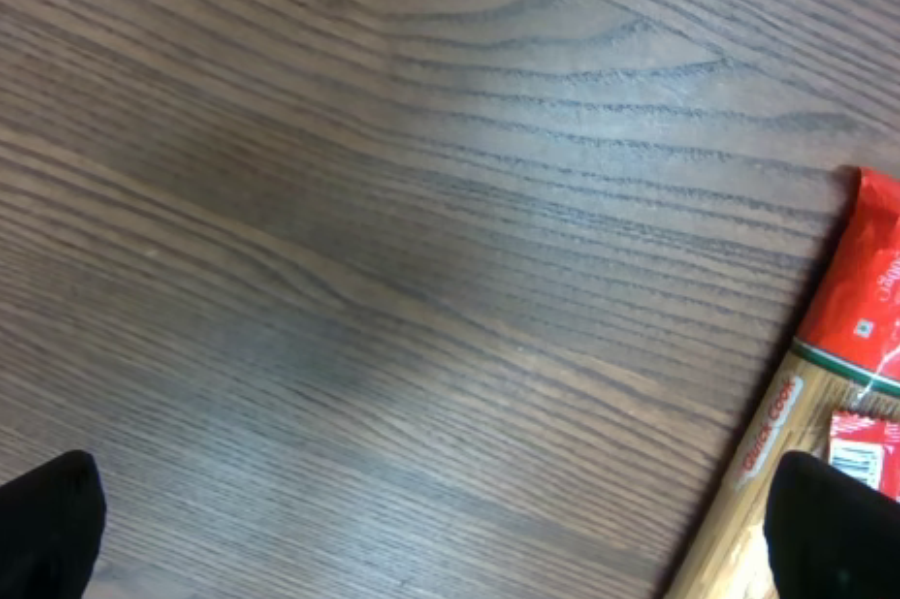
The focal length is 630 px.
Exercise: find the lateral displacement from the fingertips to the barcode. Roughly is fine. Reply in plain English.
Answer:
149 mm right, approximately.
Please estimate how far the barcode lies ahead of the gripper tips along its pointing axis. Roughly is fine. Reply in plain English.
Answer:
Around 93 mm to go.
